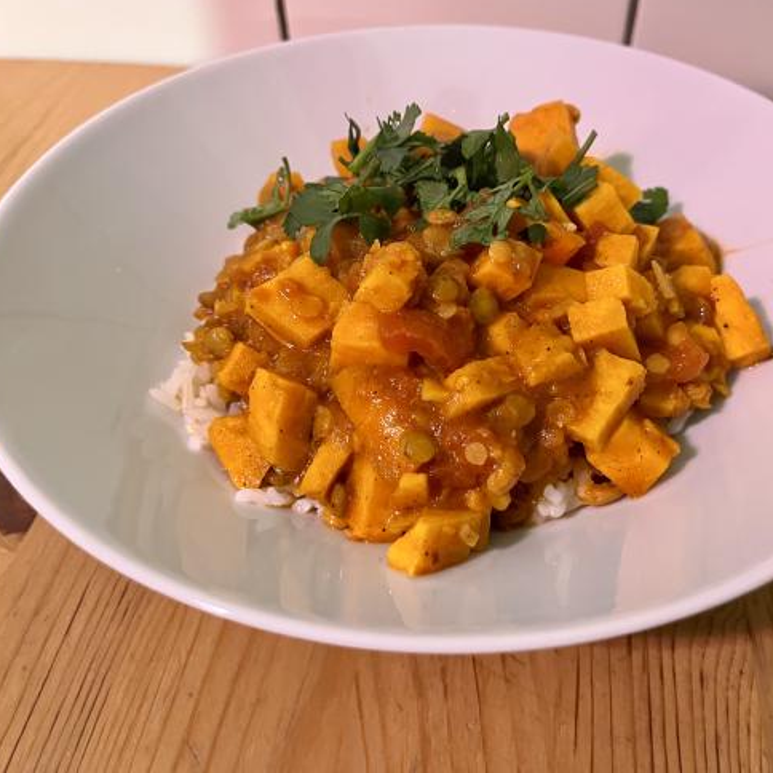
what is distance of the curry dish to the camera
Tell me briefly.
Around 13.3 inches.

Estimate the real-world distance between the surface at (318,387) and the sweet potato cube at (281,419). Tell me briefly.
Approximately 0.6 inches.

Give the depth of the sweet potato cube at (281,419) relative to the camera. Tell me briefly.
Roughly 13.3 inches from the viewpoint.

